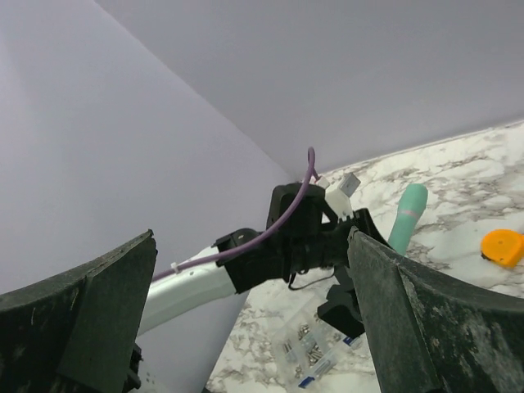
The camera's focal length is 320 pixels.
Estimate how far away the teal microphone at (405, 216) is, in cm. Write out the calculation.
Real size ≈ 3.8 cm
Edge pixels: (397, 213), (417, 222)
Size in the image = √((417 - 397)² + (222 - 213)²) = 22 px
Distance = focal length × real size / size in the image = 320 × 3.8 / 22 = 55.3 cm
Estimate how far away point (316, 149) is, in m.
0.992
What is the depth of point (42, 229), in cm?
70.4
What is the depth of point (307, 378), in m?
0.594
